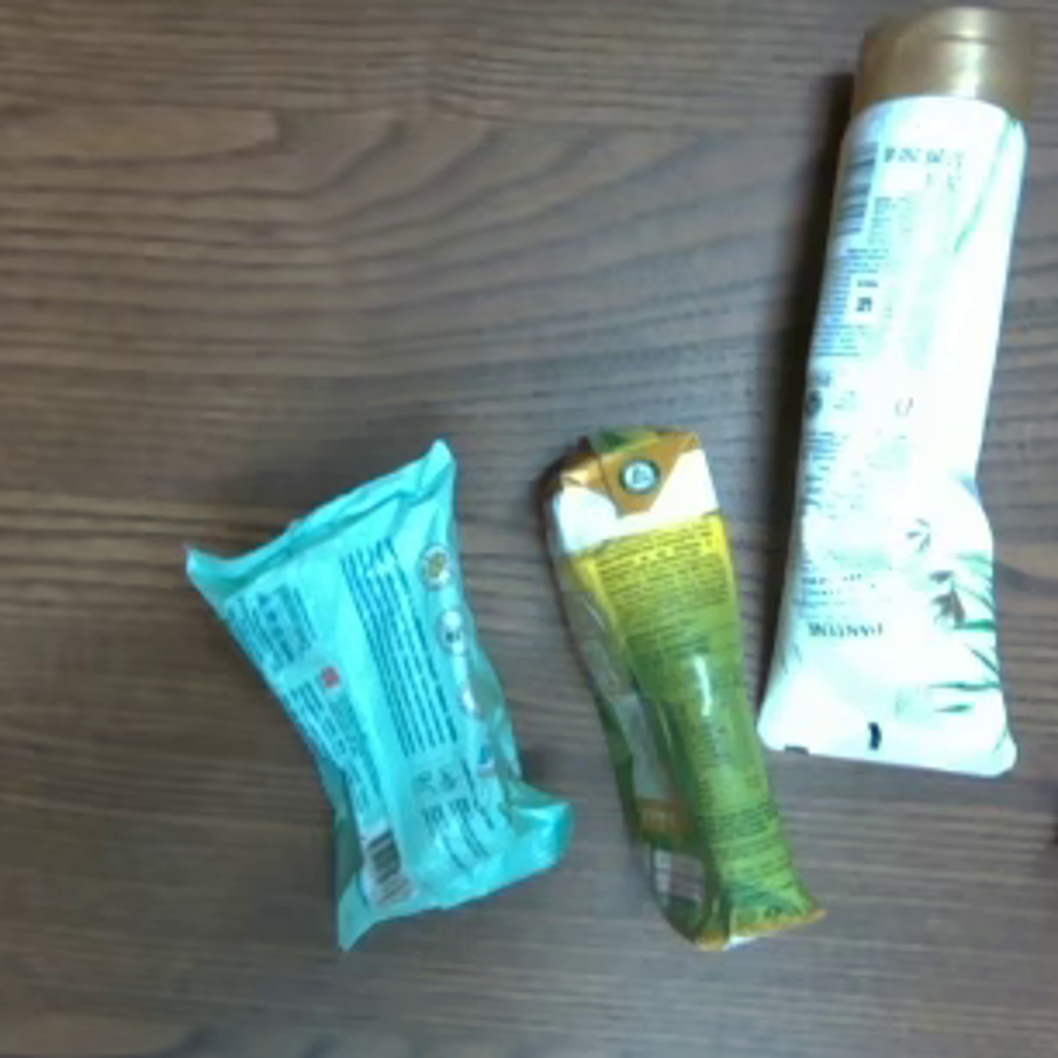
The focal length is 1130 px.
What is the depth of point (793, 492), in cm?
34.5
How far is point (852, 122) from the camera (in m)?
0.316
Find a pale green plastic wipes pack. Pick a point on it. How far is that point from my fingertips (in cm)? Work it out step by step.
Where the fingertips would meet: at (471, 951), depth ≈ 9.5 cm
Pale green plastic wipes pack: at (344, 603), depth ≈ 31.9 cm
Forward = object depth - fingertip depth = 31.9 - 9.5 = 22.4 cm
Right of the fingertips ≈ -3.8 cm
Down from the fingertips ≈ -2.0 cm
Straight-line distance = sqrt(forward^2 + right^2 + down^2) = sqrt(22.4^2 + (-3.8)^2 + (-2.0)^2) = 22.8 cm
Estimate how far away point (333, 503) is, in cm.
31.8
